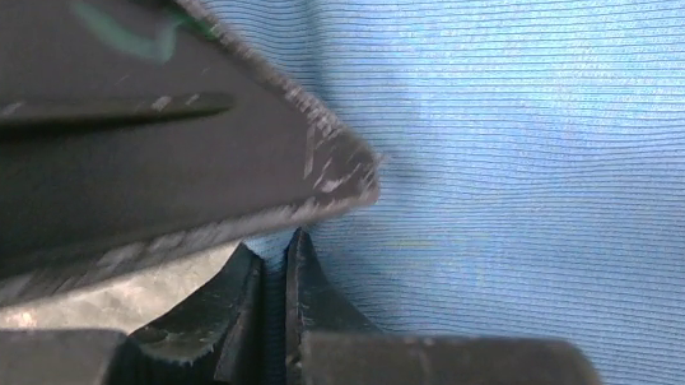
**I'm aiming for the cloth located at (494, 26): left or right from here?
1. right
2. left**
1

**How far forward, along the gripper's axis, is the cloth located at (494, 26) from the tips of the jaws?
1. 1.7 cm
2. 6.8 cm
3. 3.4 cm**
3

